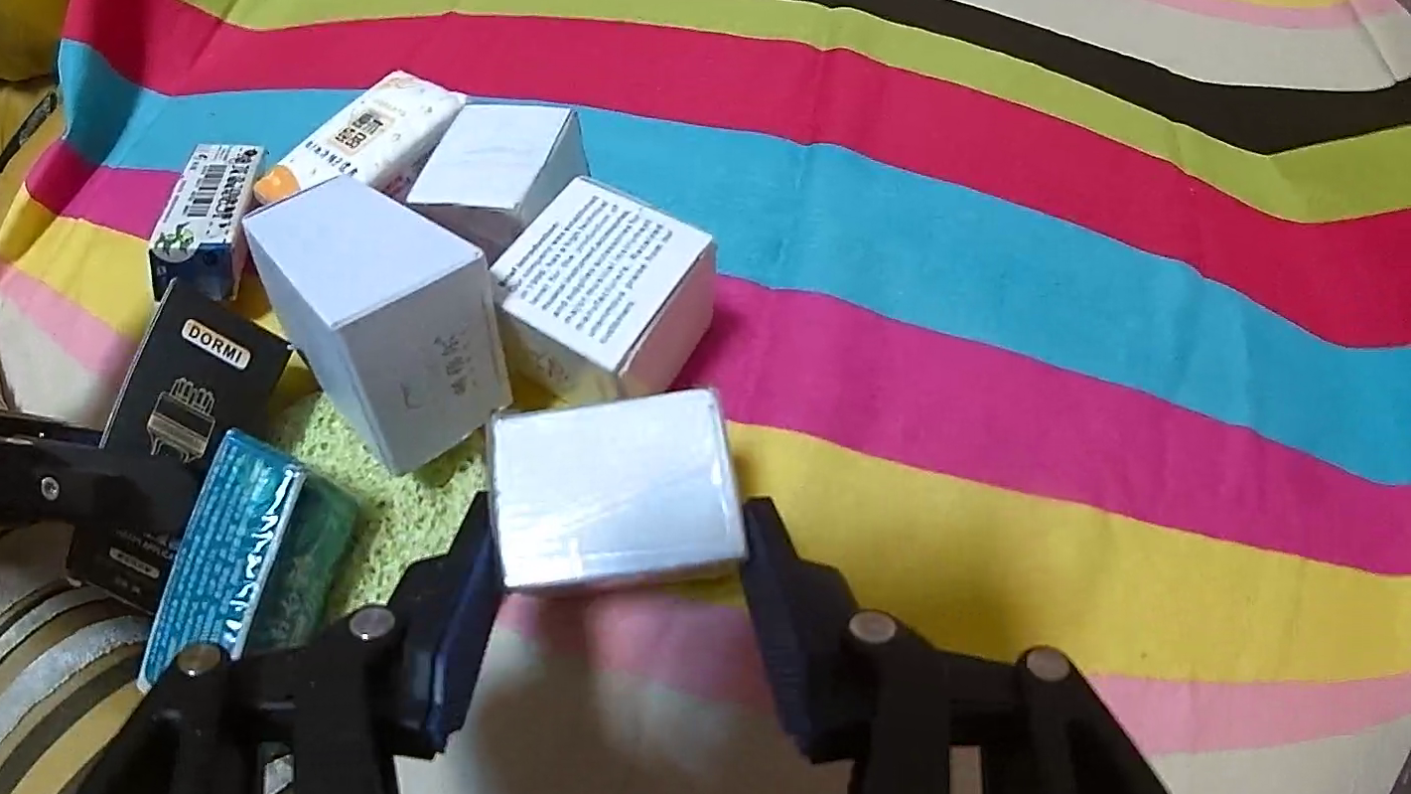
I'm wondering whether the white box @ [611, 490] is less wide than 1.8 centimeters.
Options: Yes | No
No
Estimate the distance from the camera to the black box @ [192, 366].
Options: 25.9 centimeters | 52.9 centimeters | 108.1 centimeters | 12.7 centimeters
12.7 centimeters
The teal box @ [250, 541] vs the rainbow-striped cloth, which is nearer the lens?
Options: the teal box | the rainbow-striped cloth
the teal box
